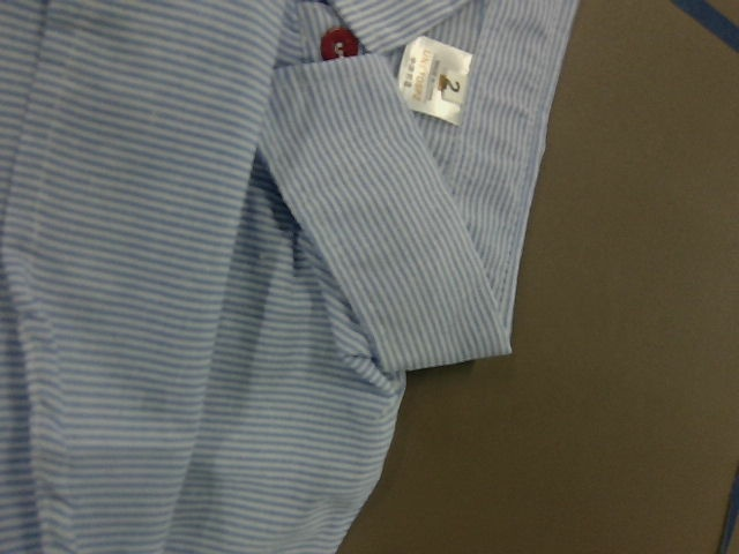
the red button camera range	16.1 centimetres.
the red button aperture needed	1.2 centimetres.
